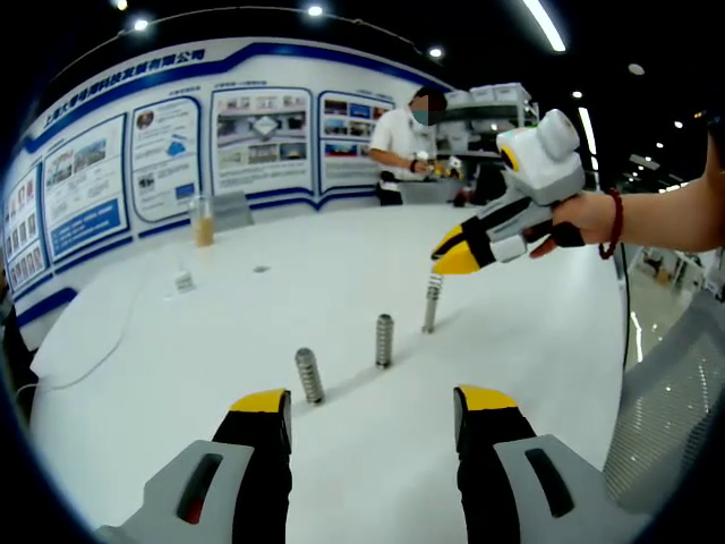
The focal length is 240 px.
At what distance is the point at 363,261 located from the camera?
1.672ft

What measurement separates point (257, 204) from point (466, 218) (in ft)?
5.726

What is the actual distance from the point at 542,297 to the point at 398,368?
0.308m

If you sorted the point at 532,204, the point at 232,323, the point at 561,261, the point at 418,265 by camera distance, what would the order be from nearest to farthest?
the point at 532,204
the point at 232,323
the point at 418,265
the point at 561,261

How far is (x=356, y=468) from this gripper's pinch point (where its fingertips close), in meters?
0.078

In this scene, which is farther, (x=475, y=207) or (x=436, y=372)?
(x=475, y=207)

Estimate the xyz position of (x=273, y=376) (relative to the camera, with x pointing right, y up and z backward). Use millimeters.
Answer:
(-94, -99, -212)

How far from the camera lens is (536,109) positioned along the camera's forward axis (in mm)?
1605

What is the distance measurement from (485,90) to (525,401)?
278.1 cm

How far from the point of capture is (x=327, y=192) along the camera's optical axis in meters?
2.296

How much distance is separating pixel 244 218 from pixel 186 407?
1699mm

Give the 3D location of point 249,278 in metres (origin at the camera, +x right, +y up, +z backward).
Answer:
(-0.232, -0.001, -0.433)

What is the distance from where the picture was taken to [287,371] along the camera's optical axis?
0.221 metres

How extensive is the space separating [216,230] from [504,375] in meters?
1.724

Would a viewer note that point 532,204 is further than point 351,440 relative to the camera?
Yes

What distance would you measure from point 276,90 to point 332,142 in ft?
2.613

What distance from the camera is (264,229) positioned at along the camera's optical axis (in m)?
0.841

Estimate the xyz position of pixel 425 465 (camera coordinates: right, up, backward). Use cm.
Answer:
(4.1, -13.4, -13.0)

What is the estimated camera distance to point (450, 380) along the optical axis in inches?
8.18

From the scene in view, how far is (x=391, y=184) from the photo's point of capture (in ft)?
5.107

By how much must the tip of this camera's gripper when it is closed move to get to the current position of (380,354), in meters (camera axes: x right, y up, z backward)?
(0.008, -0.014, -0.105)

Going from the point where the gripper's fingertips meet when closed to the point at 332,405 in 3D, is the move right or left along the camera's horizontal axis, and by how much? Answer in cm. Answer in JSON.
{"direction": "left", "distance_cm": 3.4}

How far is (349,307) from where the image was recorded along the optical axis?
33.6 cm

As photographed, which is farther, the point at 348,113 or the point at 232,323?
the point at 348,113

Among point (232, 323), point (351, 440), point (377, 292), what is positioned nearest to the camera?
point (351, 440)

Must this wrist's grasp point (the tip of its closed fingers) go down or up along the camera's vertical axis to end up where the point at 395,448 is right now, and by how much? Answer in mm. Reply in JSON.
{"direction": "down", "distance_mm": 69}

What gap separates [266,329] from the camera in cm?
28.5
